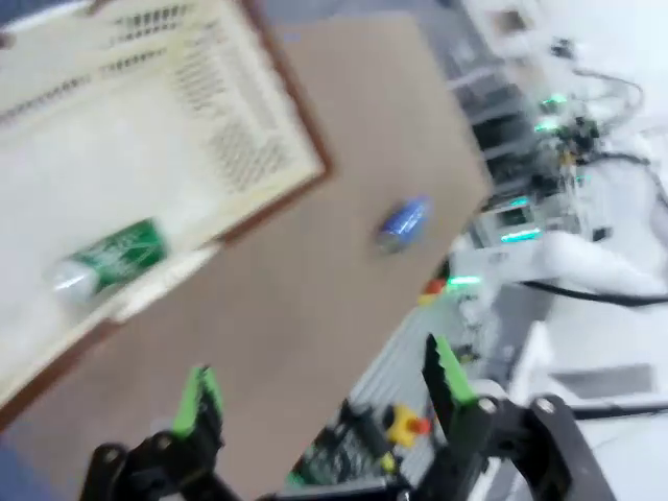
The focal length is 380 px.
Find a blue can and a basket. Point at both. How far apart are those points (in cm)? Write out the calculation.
Blue can: at (404, 224), depth ≈ 67.8 cm
Basket: at (147, 109), depth ≈ 42.9 cm
Gap in the image plane ≈ 39.6 cm
Depth gap = 67.8 − 42.9 = 24.9 cm
Total distance = √(gap in the image plane² + depth gap²) = √(39.6² + 24.9²) = 46.8 cm
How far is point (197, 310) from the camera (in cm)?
45.2
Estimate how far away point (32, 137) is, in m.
0.325
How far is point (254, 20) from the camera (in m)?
0.316
